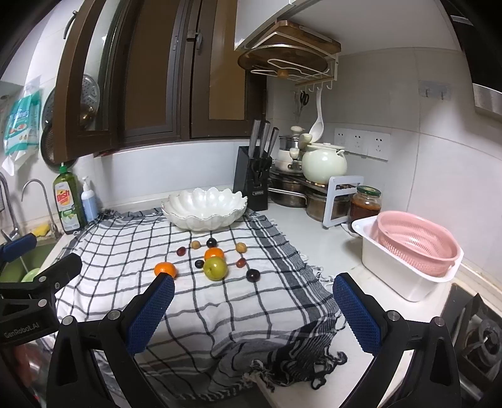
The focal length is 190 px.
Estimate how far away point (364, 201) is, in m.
0.517
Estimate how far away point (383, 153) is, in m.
0.517
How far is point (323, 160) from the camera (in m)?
0.553
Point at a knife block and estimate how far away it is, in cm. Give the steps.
Location: (251, 172)
Endpoints: (249, 208), (254, 157)
Size in the image = sqrt((254 - 249)^2 + (208 - 157)^2) = 51 px
Real size ≈ 18.4 cm
Distance from the camera = focal length * real size / size in the image = 190 * 18.4 / 51 = 68.5 cm
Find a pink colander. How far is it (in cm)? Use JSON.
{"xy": [398, 227], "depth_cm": 44.3}
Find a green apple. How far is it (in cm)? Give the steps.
Location: (215, 266)
Endpoints: (210, 257), (221, 279)
Size in the image = sqrt((221 - 210)^2 + (279 - 257)^2) = 25 px
Real size ≈ 4.7 cm
Distance from the camera = focal length * real size / size in the image = 190 * 4.7 / 25 = 35.7 cm
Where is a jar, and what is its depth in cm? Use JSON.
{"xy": [366, 201], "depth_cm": 51.3}
